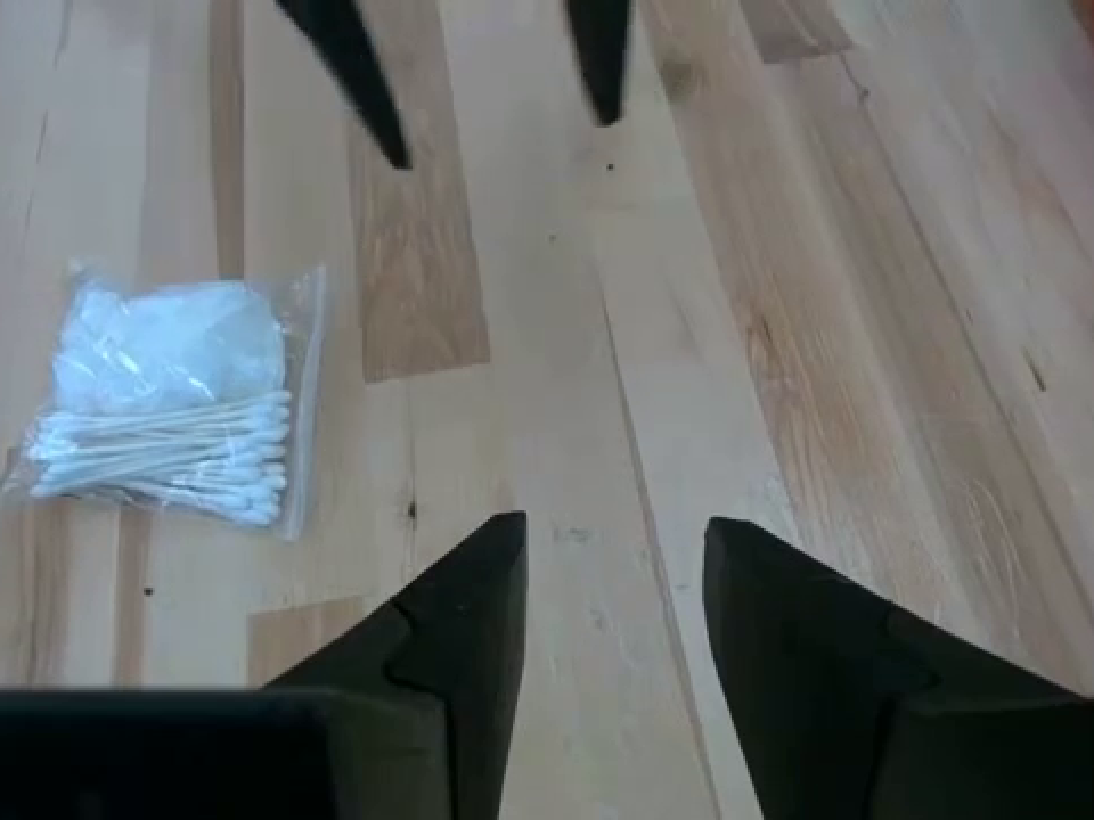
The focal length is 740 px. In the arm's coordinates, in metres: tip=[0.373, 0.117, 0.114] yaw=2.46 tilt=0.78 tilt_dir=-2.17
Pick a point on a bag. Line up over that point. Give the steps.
Bag: at (169, 397)
Where the gripper would land: (613, 645)
Offset right in the image ≈ -0.141 m
Offset up in the image ≈ 0.074 m
Image right, in the arm's axes = (cos(yaw), sin(yaw)) = (cos(2.46), sin(2.46)) = (-0.777, 0.630)
Image up, in the arm's axes = (-sin(yaw), cos(yaw)) = (-0.630, -0.777)
Move = offset right * image right + offset up * image up = -0.141 * (-0.777, 0.630) + 0.074 * (-0.630, -0.777) = (0.063, -0.146) m
Target = tip + move = (0.373, 0.117) + (0.063, -0.146) = (0.436, -0.029) m
Distance to move = sqrt(0.063^2 + (-0.146)^2) = 0.159 m
Already lined up (within 0.02 m)? 0.159 >= 0.02, so no
